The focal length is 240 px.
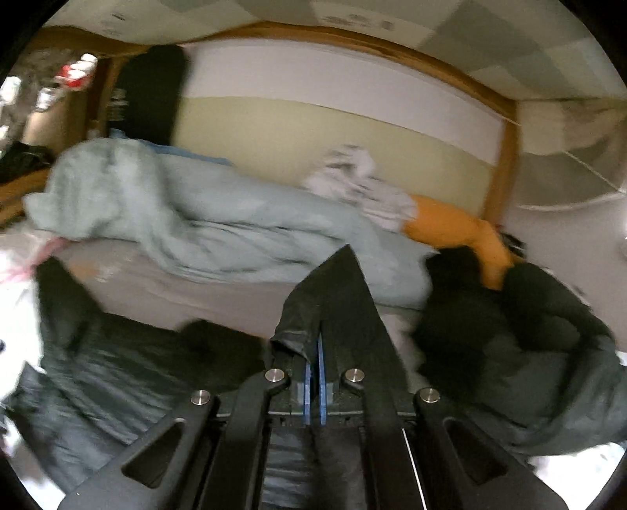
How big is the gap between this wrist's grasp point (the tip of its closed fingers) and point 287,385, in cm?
5.5

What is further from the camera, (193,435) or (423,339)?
(423,339)

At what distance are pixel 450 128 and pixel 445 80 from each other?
0.718 feet

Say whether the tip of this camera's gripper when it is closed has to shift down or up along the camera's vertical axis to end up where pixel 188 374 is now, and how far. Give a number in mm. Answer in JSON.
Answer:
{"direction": "down", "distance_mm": 140}

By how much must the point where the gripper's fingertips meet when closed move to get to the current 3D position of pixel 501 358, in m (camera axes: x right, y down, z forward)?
(0.274, 0.101, 0.122)

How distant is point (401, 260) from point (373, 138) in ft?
1.653

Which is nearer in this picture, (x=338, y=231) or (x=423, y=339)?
(x=423, y=339)

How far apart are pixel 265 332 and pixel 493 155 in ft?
3.792

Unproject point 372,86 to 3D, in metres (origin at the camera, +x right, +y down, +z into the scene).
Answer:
(0.230, -0.691, 0.727)

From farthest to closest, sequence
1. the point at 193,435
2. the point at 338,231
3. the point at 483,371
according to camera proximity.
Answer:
the point at 338,231, the point at 483,371, the point at 193,435

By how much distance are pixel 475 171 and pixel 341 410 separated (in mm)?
1132

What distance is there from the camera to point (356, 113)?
0.786 metres

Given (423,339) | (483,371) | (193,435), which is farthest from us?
(423,339)

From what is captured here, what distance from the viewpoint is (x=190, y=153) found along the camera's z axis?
84.5cm

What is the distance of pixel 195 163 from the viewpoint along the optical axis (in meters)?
0.720

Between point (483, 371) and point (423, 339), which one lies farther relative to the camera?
point (423, 339)

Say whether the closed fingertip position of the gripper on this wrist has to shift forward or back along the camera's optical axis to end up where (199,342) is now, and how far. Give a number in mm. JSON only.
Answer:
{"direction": "forward", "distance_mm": 257}

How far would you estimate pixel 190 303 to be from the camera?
506 millimetres

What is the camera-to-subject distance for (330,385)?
7.7cm

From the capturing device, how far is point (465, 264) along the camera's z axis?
646 millimetres

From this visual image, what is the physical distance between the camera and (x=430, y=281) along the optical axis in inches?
26.69

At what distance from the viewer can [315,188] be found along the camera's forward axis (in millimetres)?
769

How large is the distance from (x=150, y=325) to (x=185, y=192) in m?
0.429

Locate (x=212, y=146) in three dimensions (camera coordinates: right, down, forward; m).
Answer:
(-0.423, -0.497, 0.868)

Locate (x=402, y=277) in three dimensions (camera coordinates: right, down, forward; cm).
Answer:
(24.8, 3.6, 64.1)

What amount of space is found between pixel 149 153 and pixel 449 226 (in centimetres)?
108.7

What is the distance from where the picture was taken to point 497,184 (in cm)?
79.8
